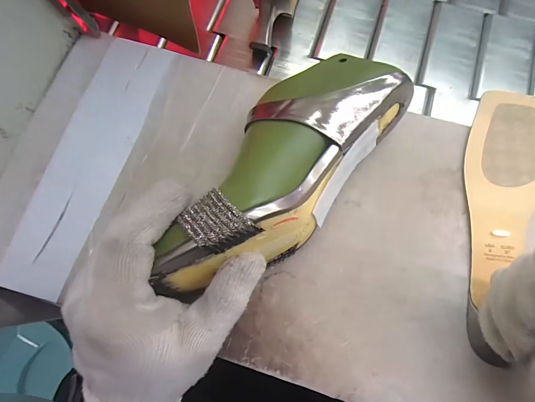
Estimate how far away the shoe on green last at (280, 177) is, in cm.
22.5
